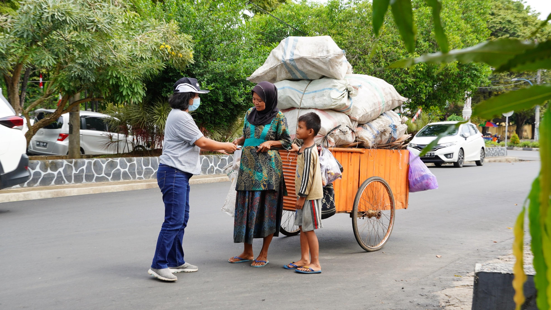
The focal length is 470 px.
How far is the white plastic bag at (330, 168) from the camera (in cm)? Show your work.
Edges: (323, 147), (328, 183)
True size ≈ 36.4 cm
Size in the image = √((328 − 323)² + (183 − 147)²) = 36 px
Depth = focal length × true size ÷ size in the image = 470 × 36.4 ÷ 36 = 475.2 cm
